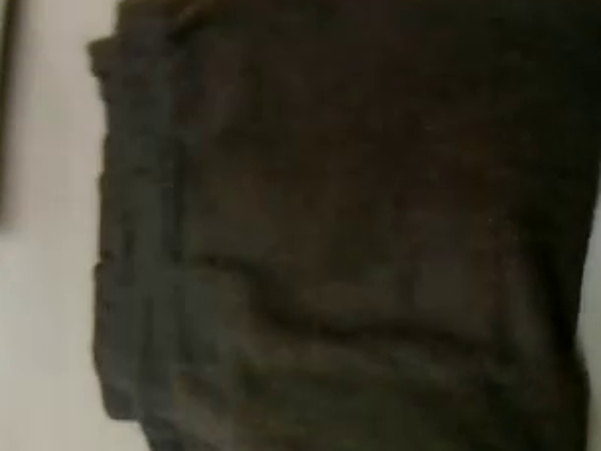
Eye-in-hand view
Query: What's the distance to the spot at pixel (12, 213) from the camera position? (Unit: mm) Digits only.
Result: 290
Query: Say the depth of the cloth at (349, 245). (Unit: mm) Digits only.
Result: 203
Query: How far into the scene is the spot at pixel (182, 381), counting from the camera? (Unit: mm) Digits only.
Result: 241
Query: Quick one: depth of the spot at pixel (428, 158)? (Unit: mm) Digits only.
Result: 188
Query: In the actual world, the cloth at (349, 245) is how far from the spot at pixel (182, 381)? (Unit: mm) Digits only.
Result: 81
